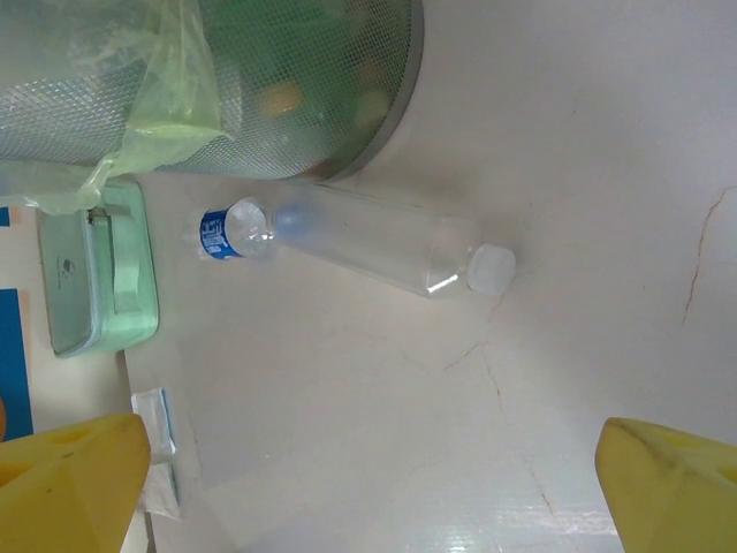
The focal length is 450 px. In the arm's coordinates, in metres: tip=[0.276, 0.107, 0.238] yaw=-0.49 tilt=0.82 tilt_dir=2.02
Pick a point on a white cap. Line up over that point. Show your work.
White cap: pixel (492, 265)
Going straight down, the gripper lands at: (625, 330)
Gap right in the image ~ -0.065 m
Gap up in the image ~ 0.038 m
Image right, in the arm's axes = (cos(yaw), sin(yaw)) = (cos(-0.49), sin(-0.49)) = (0.882, -0.471)
Image up, in the arm's axes = (-sin(yaw), cos(yaw)) = (0.471, 0.882)
Move = gap right * image right + gap up * image up = -0.065 * (0.882, -0.471) + 0.038 * (0.471, 0.882) = (-0.039, 0.064) m
New position = tip + move = (0.276, 0.107) + (-0.039, 0.064) = (0.237, 0.171) m
Distance to move = sqrt((-0.039)**2 + 0.064**2) = 0.075 m
Lined up before moving (within 0.02 m)? 0.075 >= 0.02, so no
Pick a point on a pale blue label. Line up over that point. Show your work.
Pale blue label: pixel (213, 236)
Going straight down, the gripper lands at: (625, 330)
Gap right in the image ~ -0.354 m
Gap up in the image ~ 0.067 m
Image right, in the arm's axes = (cos(yaw), sin(yaw)) = (cos(-0.49), sin(-0.49)) = (0.882, -0.471)
Image up, in the arm's axes = (-sin(yaw), cos(yaw)) = (0.471, 0.882)
Move = gap right * image right + gap up * image up = -0.354 * (0.882, -0.471) + 0.067 * (0.471, 0.882) = (-0.281, 0.226) m
New position = tip + move = (0.276, 0.107) + (-0.281, 0.226) = (-0.005, 0.333) m
Distance to move = sqrt((-0.281)**2 + 0.226**2) = 0.361 m
Lined up before moving (within 0.02 m)? 0.361 >= 0.02, so no
